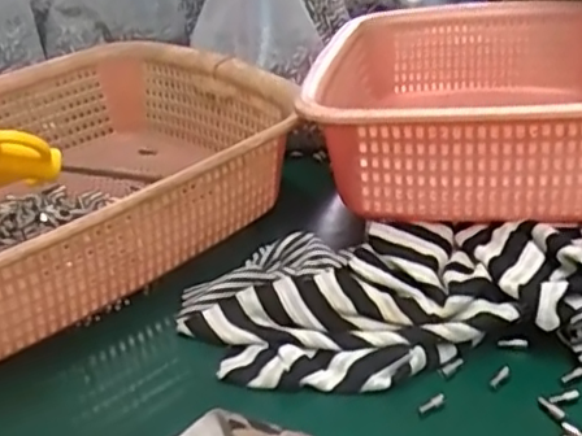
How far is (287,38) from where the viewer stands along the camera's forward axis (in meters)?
0.577

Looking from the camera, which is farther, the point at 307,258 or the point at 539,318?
the point at 307,258

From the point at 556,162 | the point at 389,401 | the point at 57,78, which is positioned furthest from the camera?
the point at 57,78

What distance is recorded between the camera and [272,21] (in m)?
0.562

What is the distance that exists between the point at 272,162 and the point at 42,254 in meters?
0.155

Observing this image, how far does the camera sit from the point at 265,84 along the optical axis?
487 millimetres

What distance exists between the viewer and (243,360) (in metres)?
0.377

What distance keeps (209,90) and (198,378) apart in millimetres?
231

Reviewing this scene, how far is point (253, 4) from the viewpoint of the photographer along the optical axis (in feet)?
1.795

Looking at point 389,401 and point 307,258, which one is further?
point 307,258

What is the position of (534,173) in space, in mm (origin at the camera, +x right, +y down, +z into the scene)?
(122, -23, 397)

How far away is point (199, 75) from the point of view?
0.544 meters

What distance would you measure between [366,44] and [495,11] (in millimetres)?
106

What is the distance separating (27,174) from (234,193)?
0.118 metres

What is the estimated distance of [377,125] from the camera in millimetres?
401

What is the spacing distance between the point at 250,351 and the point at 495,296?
124mm

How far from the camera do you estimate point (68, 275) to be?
0.371 meters

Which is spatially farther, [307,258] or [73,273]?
[307,258]

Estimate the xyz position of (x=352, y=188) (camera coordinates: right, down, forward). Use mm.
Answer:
(34, -16, 429)

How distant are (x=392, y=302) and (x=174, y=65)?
0.263 metres

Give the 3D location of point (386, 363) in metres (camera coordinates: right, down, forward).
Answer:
(0.044, 0.068, 0.365)

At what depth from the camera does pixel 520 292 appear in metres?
0.375

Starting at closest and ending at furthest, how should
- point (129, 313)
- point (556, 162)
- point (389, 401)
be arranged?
point (389, 401), point (556, 162), point (129, 313)
